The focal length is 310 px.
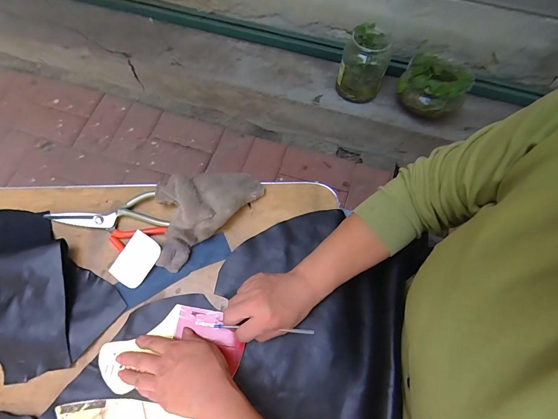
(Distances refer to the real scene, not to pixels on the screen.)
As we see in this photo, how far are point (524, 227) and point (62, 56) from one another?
5.105 feet

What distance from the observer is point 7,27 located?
123.9 centimetres

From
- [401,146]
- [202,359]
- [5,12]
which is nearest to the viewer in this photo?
[202,359]

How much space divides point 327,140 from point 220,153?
0.395 metres

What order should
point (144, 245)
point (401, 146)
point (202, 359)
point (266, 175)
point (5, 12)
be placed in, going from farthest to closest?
point (5, 12), point (266, 175), point (401, 146), point (144, 245), point (202, 359)

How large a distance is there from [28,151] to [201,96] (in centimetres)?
67.1

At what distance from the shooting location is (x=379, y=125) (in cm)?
99.3

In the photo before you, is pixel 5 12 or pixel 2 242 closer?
pixel 2 242

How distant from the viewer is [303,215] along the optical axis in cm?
46.8

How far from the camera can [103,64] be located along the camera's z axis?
1.195 meters

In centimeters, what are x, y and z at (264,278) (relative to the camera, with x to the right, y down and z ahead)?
(-1.9, 8.6, 38.8)

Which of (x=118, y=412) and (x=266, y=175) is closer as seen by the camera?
(x=118, y=412)

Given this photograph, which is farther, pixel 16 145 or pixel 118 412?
pixel 16 145

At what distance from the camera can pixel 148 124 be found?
1.213m

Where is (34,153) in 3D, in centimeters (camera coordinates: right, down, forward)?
(-90.5, -20.5, 115.0)

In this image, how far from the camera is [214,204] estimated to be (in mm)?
452

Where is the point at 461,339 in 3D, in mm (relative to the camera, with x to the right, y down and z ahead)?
(135, 96, 231)

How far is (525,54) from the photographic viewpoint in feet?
2.969

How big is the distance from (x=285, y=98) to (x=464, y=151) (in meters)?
0.819

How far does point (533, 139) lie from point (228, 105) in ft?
3.527

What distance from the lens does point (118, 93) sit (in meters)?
1.316

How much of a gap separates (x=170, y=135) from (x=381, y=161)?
0.797 metres

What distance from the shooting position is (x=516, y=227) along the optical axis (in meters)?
0.223
